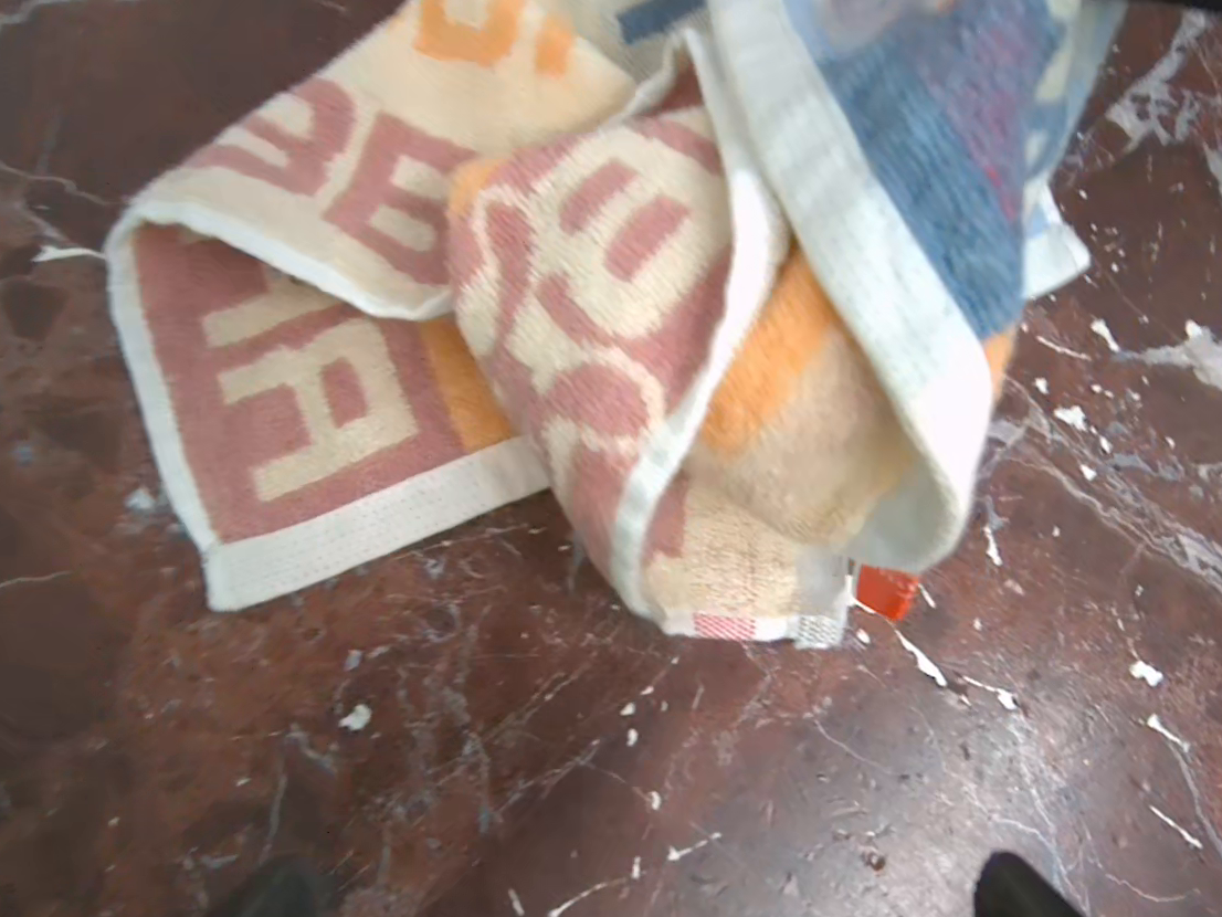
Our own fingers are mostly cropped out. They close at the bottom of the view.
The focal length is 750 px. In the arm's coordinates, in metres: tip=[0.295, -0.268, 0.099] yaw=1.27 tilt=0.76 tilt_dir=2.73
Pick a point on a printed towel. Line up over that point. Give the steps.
Printed towel: pixel (634, 244)
Spot straight below the gripper: (606, 814)
Offset right in the picture ≈ 0.001 m
Offset up in the picture ≈ 0.099 m
Picture right, in the arm's axes = (cos(yaw), sin(yaw)) = (cos(1.27), sin(1.27)) = (0.296, 0.955)
Picture up, in the arm's axes = (-sin(yaw), cos(yaw)) = (-0.955, 0.296)
Move = offset right × picture right + offset up × picture up = 0.001 × (0.296, 0.955) + 0.099 × (-0.955, 0.296) = (-0.094, 0.030) m
Goal = tip + move = (0.295, -0.268) + (-0.094, 0.030) = (0.201, -0.238) m
Length of the move = √((-0.094)² + 0.030²) = 0.099 m
Already lined up (within 0.02 m)? 0.099 ≥ 0.02, so no
